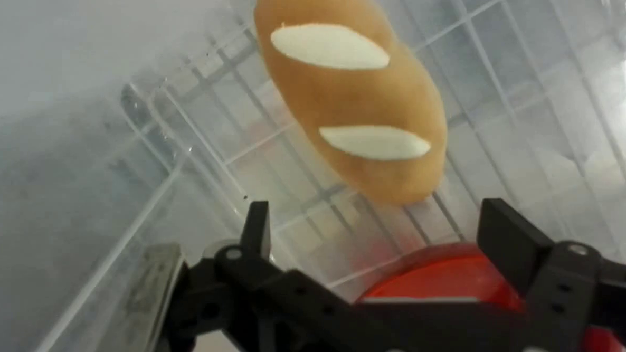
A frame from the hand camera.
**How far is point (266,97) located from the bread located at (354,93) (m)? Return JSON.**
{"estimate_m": 0.080}

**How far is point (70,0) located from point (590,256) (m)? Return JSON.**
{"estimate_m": 0.274}

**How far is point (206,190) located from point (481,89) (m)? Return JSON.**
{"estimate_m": 0.183}

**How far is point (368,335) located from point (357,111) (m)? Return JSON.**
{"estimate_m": 0.118}

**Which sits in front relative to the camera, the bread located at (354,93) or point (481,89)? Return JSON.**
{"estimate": "bread located at (354,93)"}

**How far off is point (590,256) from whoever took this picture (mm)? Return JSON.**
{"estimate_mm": 113}

